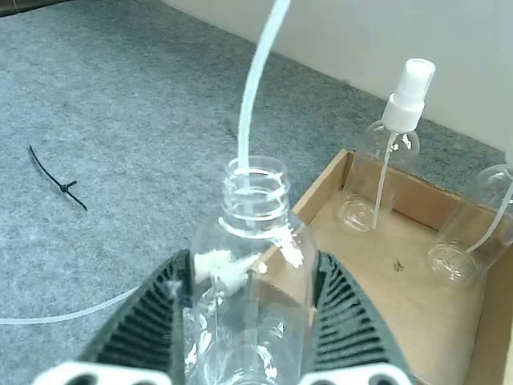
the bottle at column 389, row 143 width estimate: 3.9 centimeters
